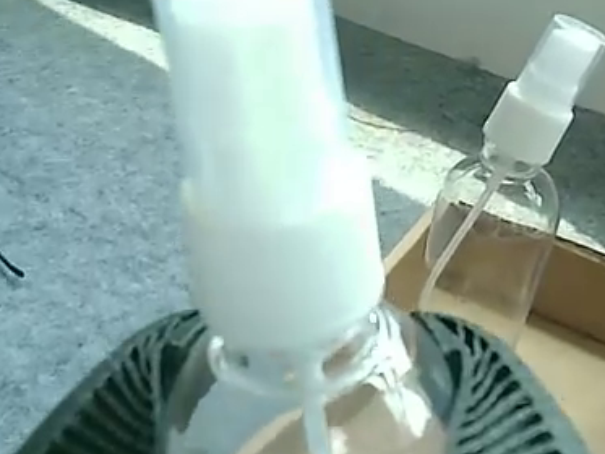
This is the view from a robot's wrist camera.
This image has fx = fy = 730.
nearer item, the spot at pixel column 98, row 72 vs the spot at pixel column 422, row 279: the spot at pixel column 422, row 279
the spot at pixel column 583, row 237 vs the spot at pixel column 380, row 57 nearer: the spot at pixel column 583, row 237
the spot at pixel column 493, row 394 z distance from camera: 9.7 centimetres
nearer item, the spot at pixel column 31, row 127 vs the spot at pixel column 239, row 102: the spot at pixel column 239, row 102
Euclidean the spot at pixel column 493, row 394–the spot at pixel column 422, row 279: 20.6 centimetres
